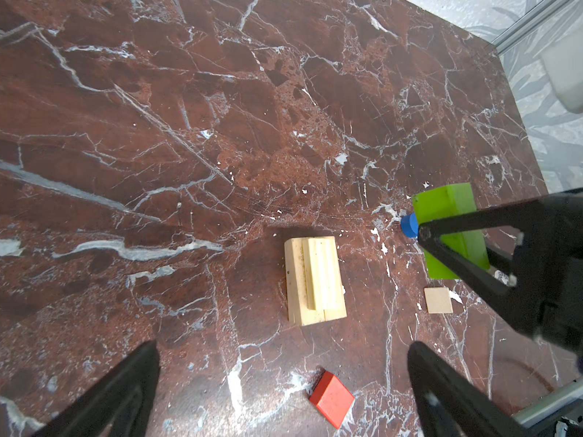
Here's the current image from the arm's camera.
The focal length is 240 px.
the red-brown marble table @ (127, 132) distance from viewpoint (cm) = 22.8
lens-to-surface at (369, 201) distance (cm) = 33.3
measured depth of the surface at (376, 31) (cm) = 44.5
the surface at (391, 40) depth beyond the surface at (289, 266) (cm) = 21.3
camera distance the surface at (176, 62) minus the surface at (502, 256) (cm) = 9.1
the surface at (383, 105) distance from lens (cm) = 39.8
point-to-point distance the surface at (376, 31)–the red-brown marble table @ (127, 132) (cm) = 44.6
